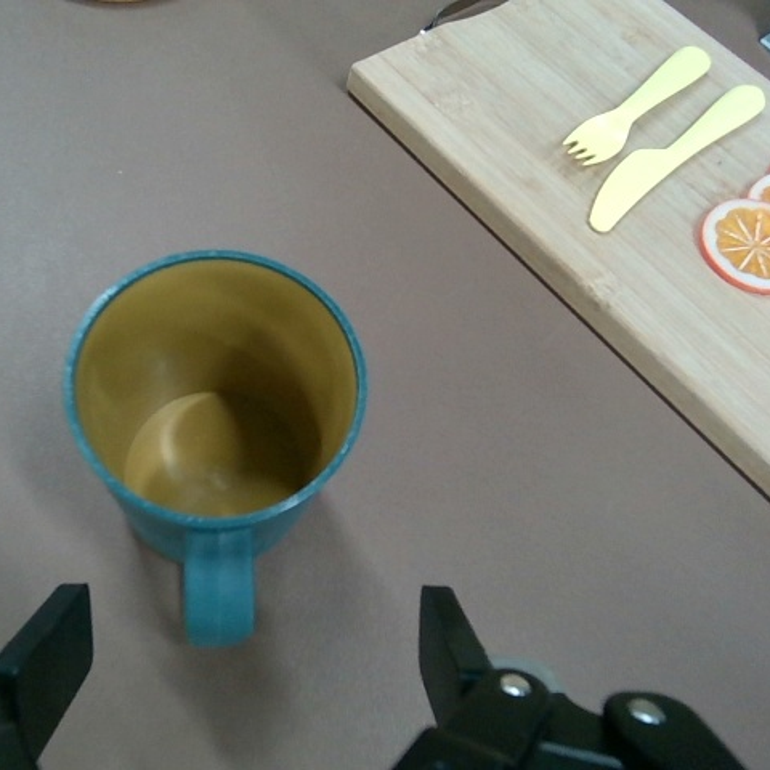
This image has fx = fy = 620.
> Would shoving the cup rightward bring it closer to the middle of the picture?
yes
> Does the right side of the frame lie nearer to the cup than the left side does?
no
